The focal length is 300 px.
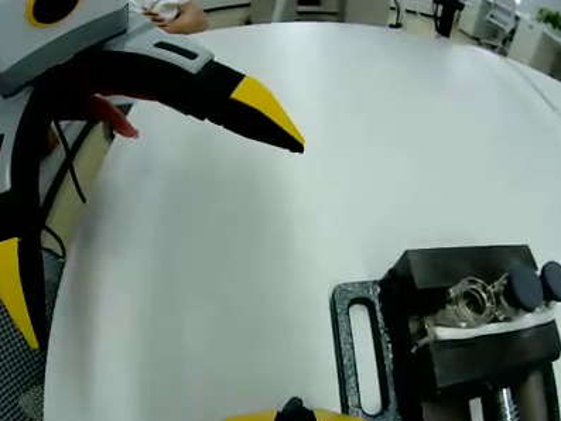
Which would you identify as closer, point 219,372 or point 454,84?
point 219,372

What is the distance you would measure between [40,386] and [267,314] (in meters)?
0.17

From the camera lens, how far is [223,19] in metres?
3.08

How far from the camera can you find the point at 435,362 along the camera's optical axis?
0.292 ft

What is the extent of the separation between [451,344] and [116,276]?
7.29 inches

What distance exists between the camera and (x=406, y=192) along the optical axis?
0.652 feet

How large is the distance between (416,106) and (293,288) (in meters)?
0.23

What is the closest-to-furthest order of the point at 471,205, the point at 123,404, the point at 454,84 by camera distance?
the point at 123,404
the point at 471,205
the point at 454,84

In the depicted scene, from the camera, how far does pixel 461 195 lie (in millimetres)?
198

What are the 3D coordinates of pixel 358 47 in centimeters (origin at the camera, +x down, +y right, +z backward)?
(-24.5, 10.9, -38.4)

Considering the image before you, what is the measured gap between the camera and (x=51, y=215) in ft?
4.10

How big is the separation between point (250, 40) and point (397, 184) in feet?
1.13

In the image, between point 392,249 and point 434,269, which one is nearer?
point 434,269

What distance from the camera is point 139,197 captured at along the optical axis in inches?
8.17

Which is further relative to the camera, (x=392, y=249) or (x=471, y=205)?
(x=471, y=205)

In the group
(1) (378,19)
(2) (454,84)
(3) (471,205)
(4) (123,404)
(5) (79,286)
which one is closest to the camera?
(4) (123,404)

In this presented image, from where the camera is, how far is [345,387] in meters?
0.12

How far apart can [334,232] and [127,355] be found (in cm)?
14.0

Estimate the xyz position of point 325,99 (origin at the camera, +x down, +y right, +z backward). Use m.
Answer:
(-0.110, 0.043, -0.278)

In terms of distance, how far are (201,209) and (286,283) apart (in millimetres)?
77

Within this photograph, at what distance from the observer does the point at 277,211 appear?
0.19 metres

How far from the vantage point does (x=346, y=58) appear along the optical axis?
1.151 ft

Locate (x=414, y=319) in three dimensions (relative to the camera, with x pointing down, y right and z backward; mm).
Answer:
(46, 59, -116)
